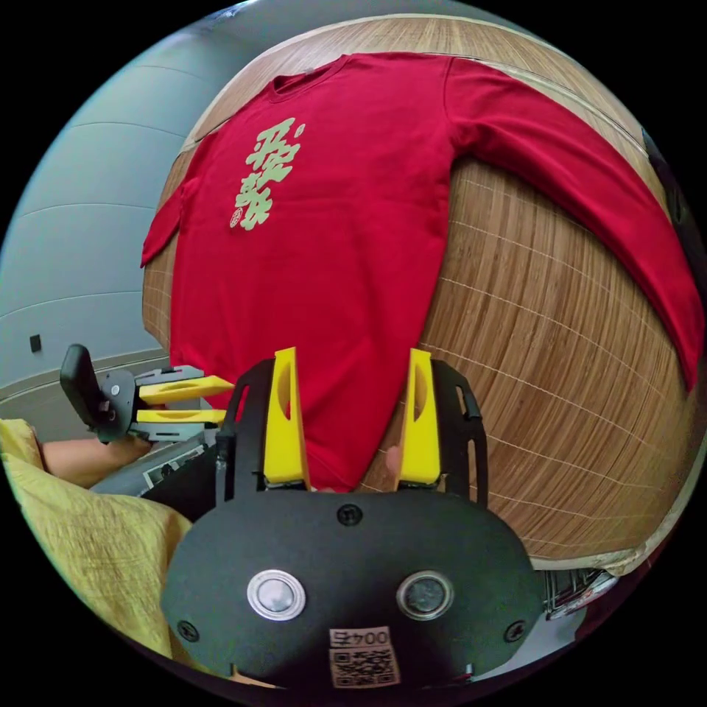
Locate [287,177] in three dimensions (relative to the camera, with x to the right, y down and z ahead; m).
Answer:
(-0.083, -0.234, 0.200)

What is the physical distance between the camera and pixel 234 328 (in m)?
0.274

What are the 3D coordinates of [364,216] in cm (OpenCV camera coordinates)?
(1.3, -13.7, 17.4)

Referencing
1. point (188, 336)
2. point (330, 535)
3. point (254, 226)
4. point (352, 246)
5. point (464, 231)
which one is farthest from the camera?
point (188, 336)

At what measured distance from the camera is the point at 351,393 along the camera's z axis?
207 mm

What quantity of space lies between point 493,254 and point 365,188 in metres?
0.139

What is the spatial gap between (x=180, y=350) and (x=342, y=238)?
450 mm

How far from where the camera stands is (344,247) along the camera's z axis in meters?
0.188

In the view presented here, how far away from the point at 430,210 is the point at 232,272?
276 millimetres

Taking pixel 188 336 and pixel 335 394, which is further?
pixel 188 336

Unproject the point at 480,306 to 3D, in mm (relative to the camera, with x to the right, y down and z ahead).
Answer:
(111, -44, 155)

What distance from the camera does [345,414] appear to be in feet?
0.700

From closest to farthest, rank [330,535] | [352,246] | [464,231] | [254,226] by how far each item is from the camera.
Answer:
[330,535]
[464,231]
[352,246]
[254,226]

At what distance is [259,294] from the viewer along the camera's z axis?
24.3cm

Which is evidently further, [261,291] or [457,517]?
[261,291]

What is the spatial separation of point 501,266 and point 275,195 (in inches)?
10.94

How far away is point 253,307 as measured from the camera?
250 mm

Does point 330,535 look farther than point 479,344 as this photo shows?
No

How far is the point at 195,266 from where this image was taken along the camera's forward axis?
0.328m

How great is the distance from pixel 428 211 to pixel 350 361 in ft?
0.519

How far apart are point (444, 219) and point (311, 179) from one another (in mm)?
165

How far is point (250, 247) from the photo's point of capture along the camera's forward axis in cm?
24.3

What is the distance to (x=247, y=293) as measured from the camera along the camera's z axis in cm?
25.4
